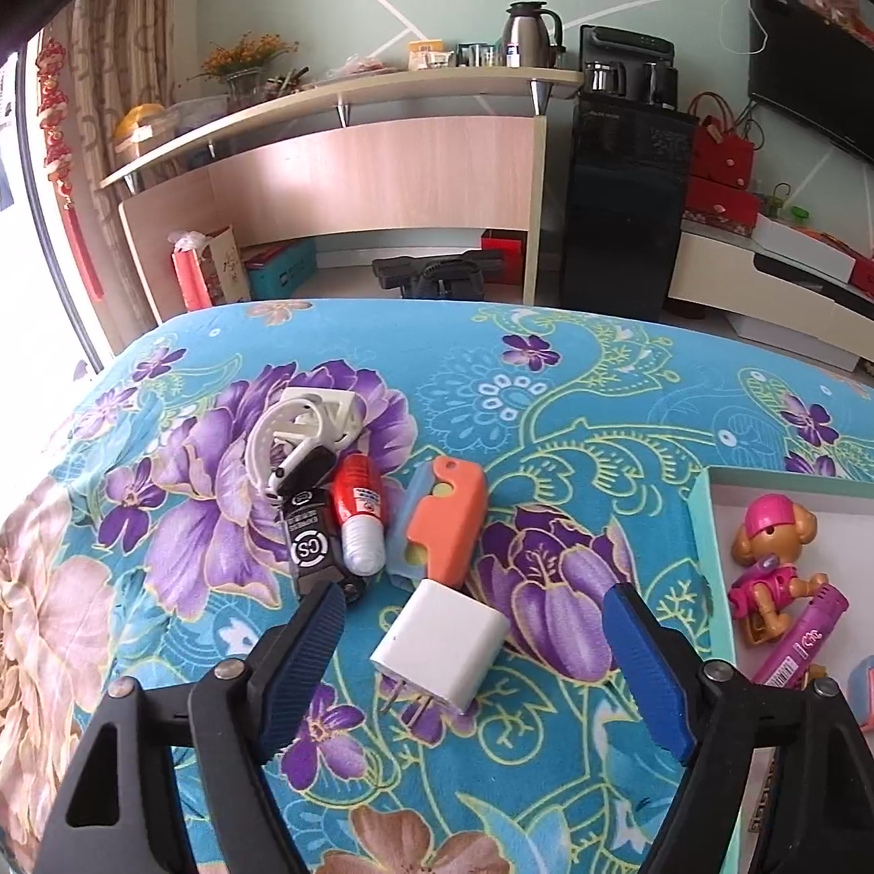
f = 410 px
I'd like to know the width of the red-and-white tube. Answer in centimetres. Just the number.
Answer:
2.1
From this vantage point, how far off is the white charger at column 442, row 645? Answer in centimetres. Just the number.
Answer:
14.6
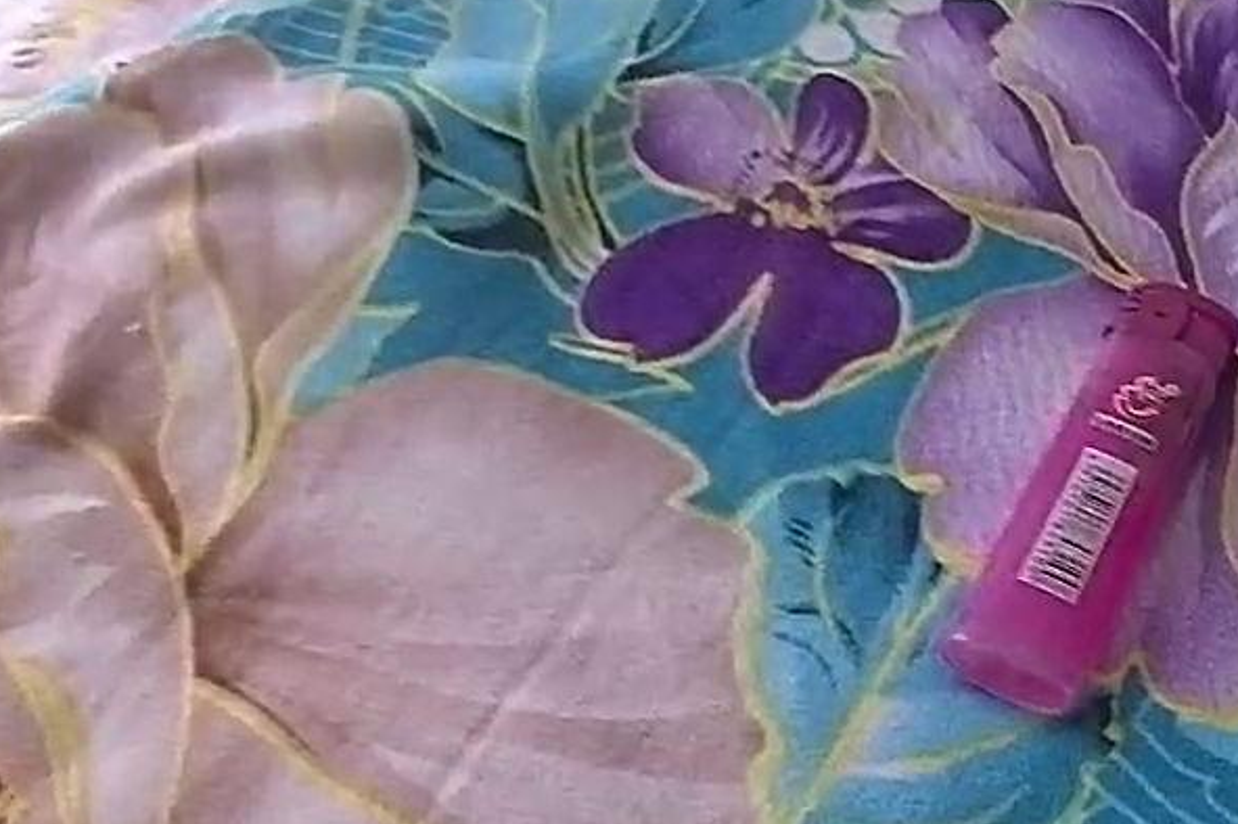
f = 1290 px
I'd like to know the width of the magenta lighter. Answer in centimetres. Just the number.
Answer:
2.0
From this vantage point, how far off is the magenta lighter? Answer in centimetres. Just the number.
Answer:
16.8
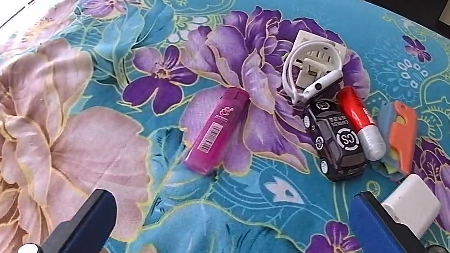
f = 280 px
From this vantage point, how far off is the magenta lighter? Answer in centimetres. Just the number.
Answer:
19.3
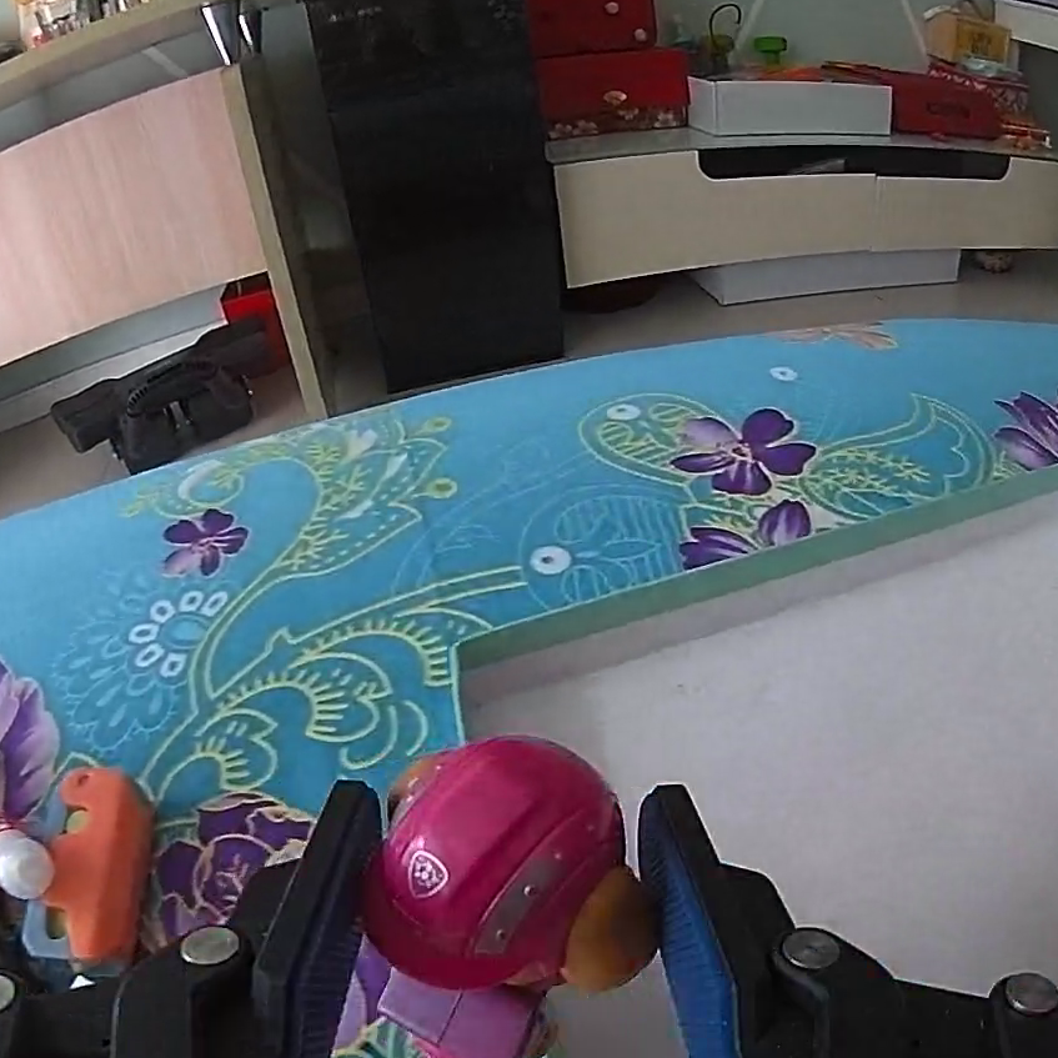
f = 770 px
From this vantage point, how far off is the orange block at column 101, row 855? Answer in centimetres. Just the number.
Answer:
20.7
